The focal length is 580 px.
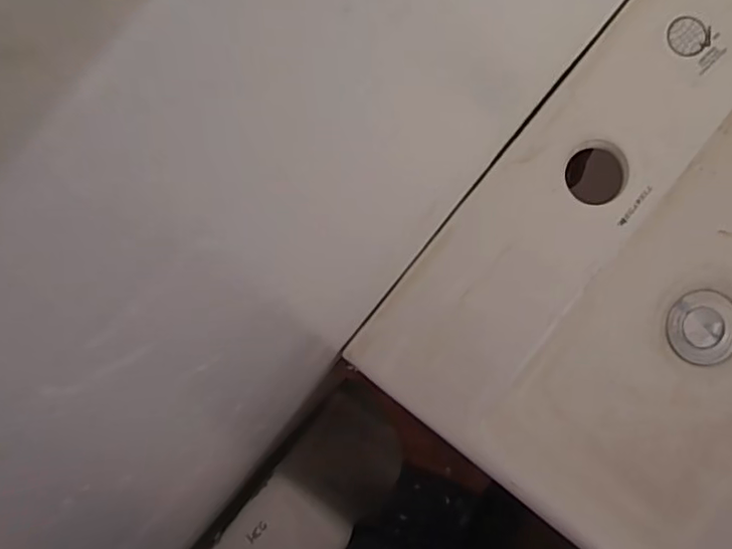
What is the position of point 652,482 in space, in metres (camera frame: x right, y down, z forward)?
(0.197, 0.143, 0.369)

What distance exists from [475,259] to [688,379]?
19.8 cm

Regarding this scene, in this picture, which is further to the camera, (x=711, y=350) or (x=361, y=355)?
(x=711, y=350)

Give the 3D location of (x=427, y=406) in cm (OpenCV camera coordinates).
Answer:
(3.6, 7.5, 32.2)

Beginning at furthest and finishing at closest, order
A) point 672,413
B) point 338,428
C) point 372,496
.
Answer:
point 338,428
point 372,496
point 672,413

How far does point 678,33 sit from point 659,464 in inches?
10.87

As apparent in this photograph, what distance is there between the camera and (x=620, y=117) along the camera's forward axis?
325mm

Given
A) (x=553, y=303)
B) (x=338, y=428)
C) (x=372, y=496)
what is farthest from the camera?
(x=338, y=428)

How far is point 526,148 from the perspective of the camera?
0.33 m

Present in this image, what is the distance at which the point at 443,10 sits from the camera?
331 mm

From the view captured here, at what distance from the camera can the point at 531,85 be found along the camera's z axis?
349mm

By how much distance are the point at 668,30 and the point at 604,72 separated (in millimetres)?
44

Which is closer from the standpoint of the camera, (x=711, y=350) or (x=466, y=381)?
(x=466, y=381)

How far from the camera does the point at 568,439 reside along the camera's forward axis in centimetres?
37.5

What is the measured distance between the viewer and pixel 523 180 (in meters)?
0.32

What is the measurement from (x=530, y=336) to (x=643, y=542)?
6.47 inches

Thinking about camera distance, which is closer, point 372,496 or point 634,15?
point 634,15

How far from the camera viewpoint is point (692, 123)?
12.63 inches

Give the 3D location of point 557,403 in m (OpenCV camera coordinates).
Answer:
(0.132, 0.089, 0.381)

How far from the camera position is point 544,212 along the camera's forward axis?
1.052 ft

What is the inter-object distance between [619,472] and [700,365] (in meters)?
0.10

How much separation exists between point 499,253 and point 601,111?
0.335 feet

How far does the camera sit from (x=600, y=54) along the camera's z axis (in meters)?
0.33
